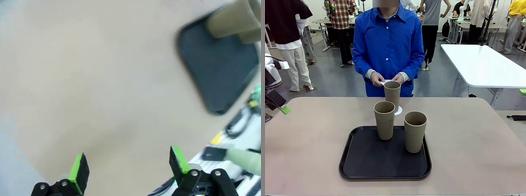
[request] Please determine whether the cup located at (235,20) is closer to the camera than pixel (49,192). True or false?
[reply] false
[request] how far away is pixel (154,108) from the camera in this shot
Measure in centimetres. Just the number.
[reply] 34.0
[request] Identify the one closer to the camera: pixel (49,88) or the tray located at (221,65).
[reply] pixel (49,88)
[request] Can you estimate how far the tray located at (221,65) is from the cup located at (235,20) (centimetres)? Just the number.
[reply] 14.6
[request] Judging from the image, how far is pixel (49,192) from pixel (49,88) (centimetres)? Just the number.
[reply] 25.0
